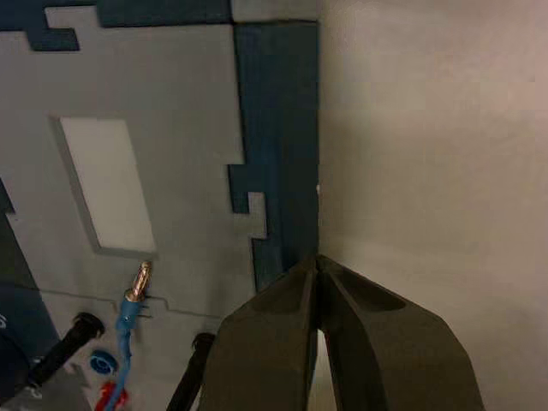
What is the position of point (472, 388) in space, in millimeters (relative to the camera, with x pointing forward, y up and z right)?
(68, -36, 38)

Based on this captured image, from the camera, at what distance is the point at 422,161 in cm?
14.0

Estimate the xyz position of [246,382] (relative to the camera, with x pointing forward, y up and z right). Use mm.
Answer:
(69, -34, -5)

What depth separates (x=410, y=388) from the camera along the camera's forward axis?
6.8 centimetres

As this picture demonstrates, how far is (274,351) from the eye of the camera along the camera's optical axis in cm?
7.2

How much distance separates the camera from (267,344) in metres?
0.074

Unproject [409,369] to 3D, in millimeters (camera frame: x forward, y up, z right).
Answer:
(69, -32, 26)

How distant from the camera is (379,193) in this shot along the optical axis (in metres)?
0.151

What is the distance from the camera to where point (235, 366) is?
7.0 centimetres

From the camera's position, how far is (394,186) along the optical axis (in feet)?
0.484

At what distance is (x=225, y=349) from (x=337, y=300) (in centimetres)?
3.9

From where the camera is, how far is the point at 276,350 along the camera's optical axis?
0.072 m

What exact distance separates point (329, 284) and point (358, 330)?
3.0cm

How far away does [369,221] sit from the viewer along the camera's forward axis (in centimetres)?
15.8
